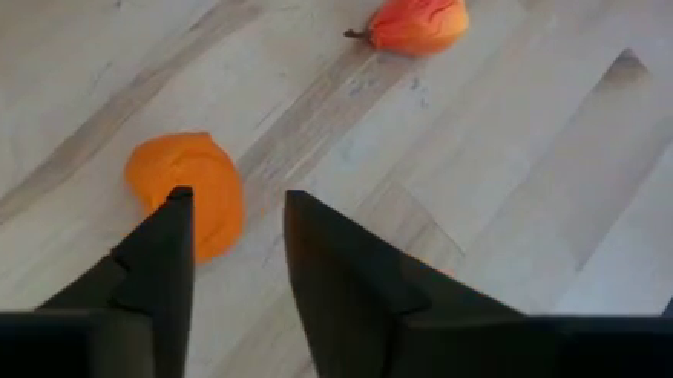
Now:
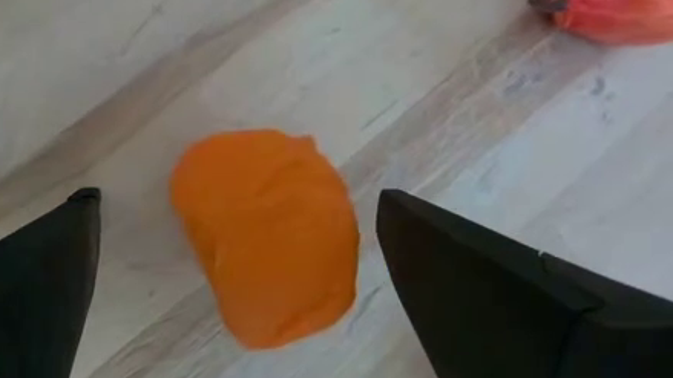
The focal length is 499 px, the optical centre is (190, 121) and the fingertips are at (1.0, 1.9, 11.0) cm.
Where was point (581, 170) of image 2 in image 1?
[412, 141]
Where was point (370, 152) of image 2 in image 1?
[263, 143]
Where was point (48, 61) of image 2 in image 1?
[42, 105]
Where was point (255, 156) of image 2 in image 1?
[177, 150]
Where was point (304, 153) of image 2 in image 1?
[205, 144]
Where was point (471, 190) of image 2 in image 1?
[337, 161]
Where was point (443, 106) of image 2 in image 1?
[309, 108]
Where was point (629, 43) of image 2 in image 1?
[428, 53]
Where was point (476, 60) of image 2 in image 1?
[326, 75]
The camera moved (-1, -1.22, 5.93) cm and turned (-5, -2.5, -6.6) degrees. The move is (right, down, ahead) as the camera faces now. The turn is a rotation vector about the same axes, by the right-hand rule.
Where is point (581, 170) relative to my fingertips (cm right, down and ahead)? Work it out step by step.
Match in image 1: (412, 141)
Lens distortion: small
With the camera's turn undone = (412, 141) rotated by (5, 2.5, 6.6) degrees = (437, 125)
Disparity in x = 437 - 581 = -144 px
Pixels from centre = 437 - 190 = 247 px
Depth = (focal length · move right - pixels from centre · move ahead) / disparity = (499 · (-1) - 247 · 5.93) / (-144) = (-499 - 1464.71) / (-144) = -1963.71 / (-144) = 13.6 cm
Right of the camera ≈ 10.8 cm
Down from the camera ≈ 1.4 cm
Offset = (right, down, depth) - fingertips = (10.8, 1.4, 13.6) - (1.0, 1.9, 11.0) = (9.8, -0.5, 2.6) cm
Is that point where the fingertips would close? no
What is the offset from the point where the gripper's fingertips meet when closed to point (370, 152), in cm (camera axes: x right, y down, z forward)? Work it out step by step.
Match in image 1: (263, 143)
Lens distortion: small
With the camera's turn undone = (263, 143) rotated by (5, 2.5, 6.6) degrees = (285, 109)
Disparity in x = 285 - 370 = -85 px
Pixels from centre = 285 - 190 = 95 px
Depth = (focal length · move right - pixels from centre · move ahead) / disparity = (499 · (-1) - 95 · 5.93) / (-85) = (-499 - 563.35) / (-85) = -1062.35 / (-85) = 12.5 cm
Right of the camera = (x - centre x) · depth / focal length = (370 - 190) · 12.5 / 499 = 4.5 cm
Down from the camera = (y - centre y) · depth / focal length = (152 - 121) · 12.5 / 499 = 0.8 cm
Offset = (right, down, depth) - fingertips = (4.5, 0.8, 12.5) - (1.0, 1.9, 11.0) = (3.5, -1.1, 1.5) cm
Is that point where the fingertips would close? no
